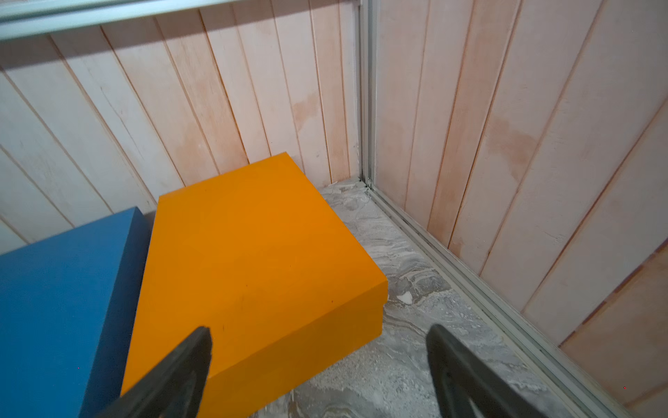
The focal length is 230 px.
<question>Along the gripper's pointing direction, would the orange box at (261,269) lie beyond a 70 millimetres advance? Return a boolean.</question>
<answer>True</answer>
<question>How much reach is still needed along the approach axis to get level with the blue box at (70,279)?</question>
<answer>171 millimetres</answer>
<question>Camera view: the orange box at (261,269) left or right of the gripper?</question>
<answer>Left</answer>
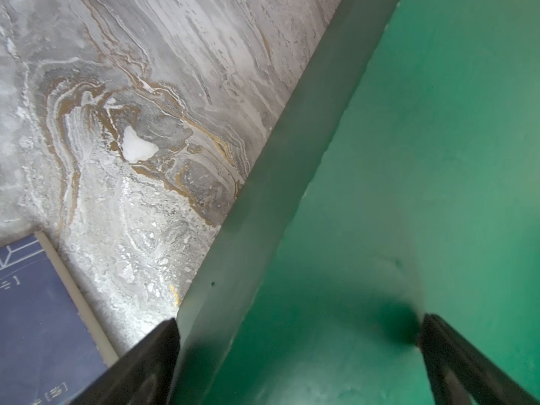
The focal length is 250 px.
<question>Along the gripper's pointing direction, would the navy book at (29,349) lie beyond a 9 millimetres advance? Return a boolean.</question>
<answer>True</answer>
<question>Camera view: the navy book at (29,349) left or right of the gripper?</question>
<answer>Left</answer>
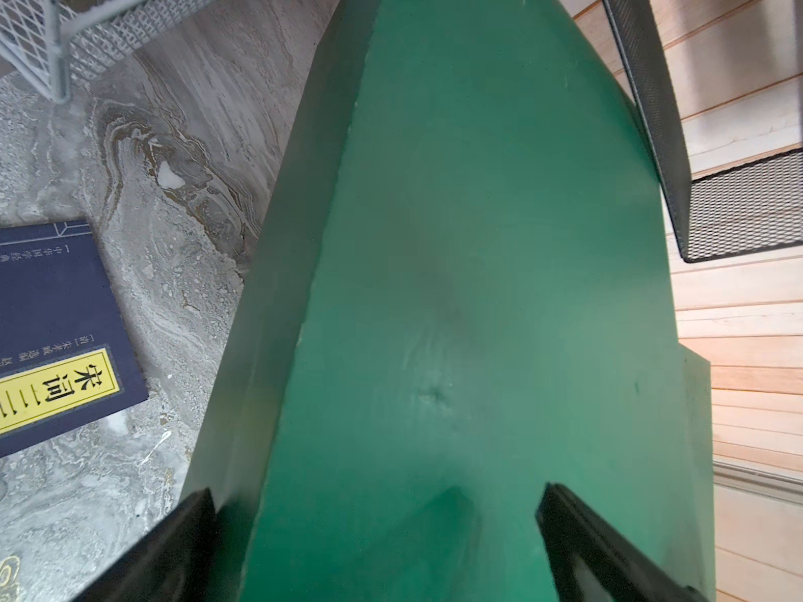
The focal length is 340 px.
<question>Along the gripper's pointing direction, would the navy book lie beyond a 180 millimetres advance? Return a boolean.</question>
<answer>False</answer>
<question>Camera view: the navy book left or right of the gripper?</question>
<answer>Left</answer>
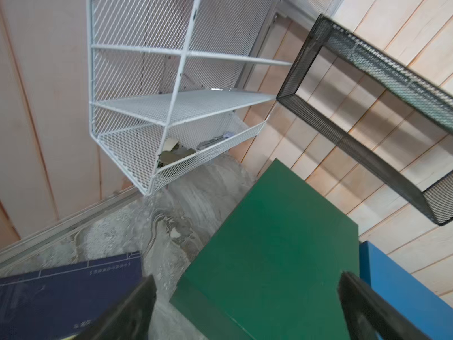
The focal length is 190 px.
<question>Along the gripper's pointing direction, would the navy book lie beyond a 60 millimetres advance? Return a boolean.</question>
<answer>True</answer>
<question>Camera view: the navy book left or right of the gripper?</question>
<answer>Left</answer>
